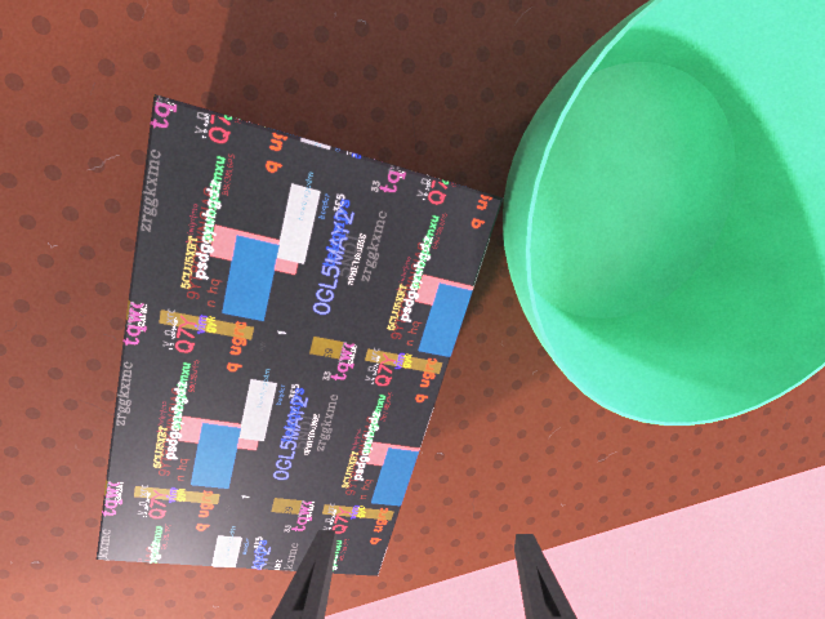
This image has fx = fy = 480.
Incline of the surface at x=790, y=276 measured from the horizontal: 74°
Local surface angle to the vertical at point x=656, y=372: 16°
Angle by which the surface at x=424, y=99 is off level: 0°
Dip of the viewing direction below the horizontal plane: 68°
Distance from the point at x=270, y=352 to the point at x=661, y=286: 17 cm
